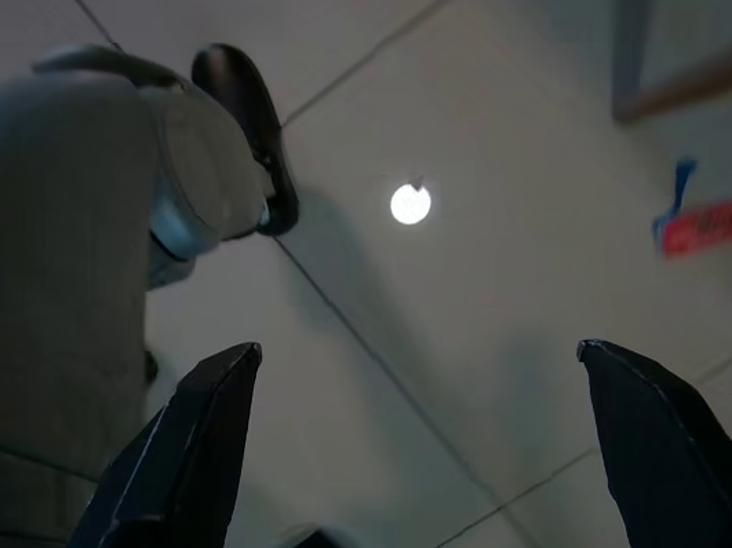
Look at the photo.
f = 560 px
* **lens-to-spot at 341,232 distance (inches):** 24.9
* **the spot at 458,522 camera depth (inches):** 28.7
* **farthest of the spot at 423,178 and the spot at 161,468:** spot at 423,178
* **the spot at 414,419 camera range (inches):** 27.2
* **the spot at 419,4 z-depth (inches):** 22.5
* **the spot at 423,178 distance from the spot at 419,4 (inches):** 6.9
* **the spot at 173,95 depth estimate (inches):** 10.0
